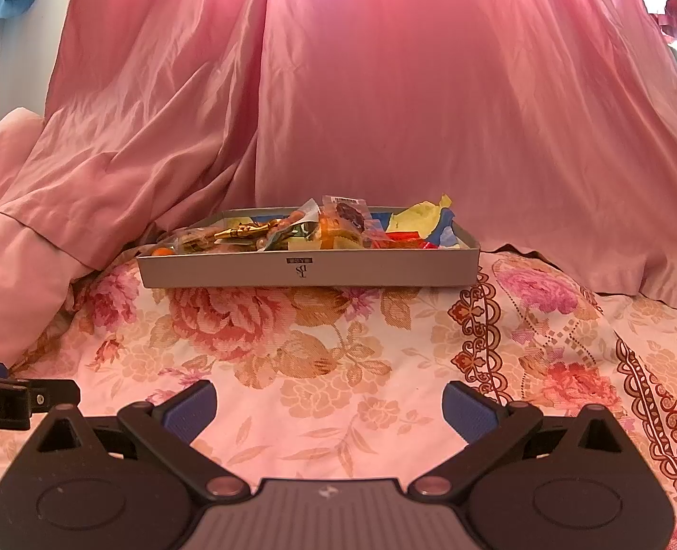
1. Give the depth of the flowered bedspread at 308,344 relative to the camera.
Its depth is about 33.3 cm.
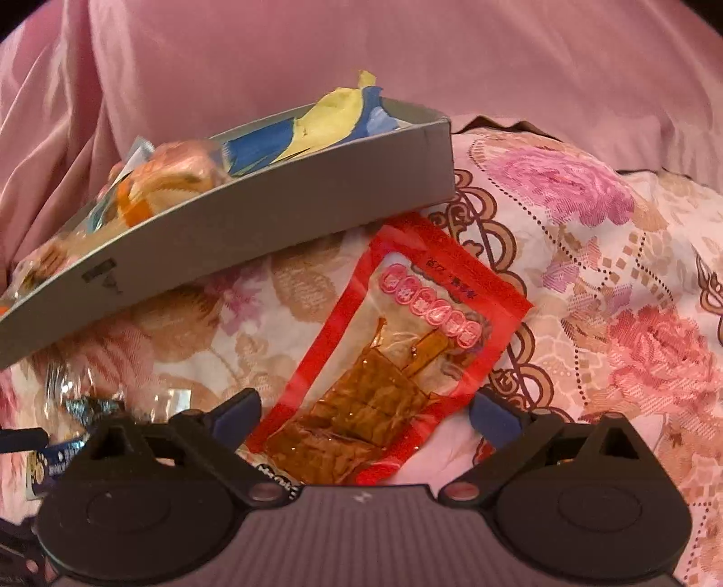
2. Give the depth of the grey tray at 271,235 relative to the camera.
Its depth is about 13.0 cm.
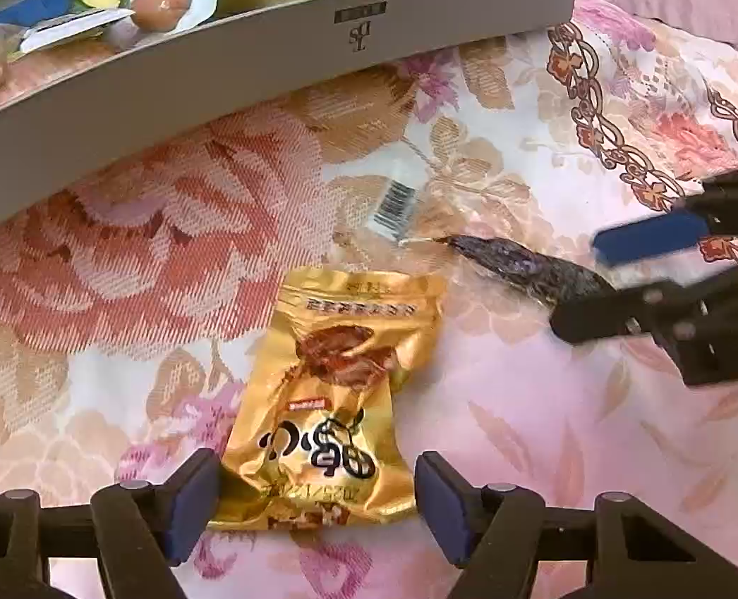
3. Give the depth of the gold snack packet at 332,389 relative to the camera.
Its depth is about 15.6 cm.
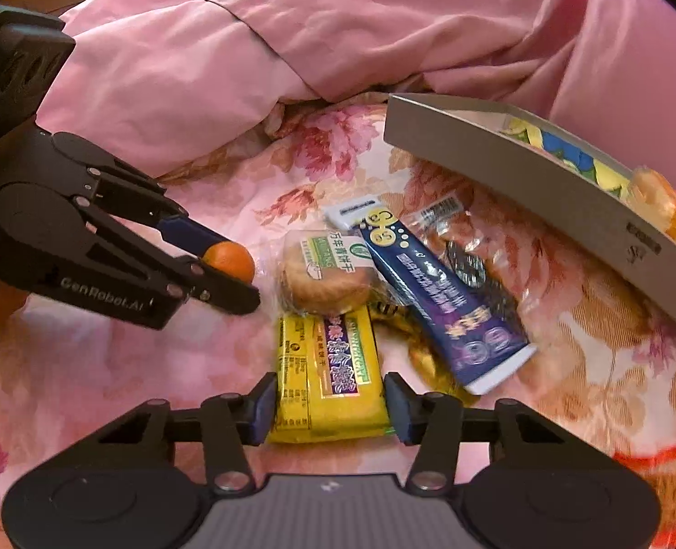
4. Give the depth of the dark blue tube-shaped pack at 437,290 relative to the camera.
Its depth is about 18.0 cm.
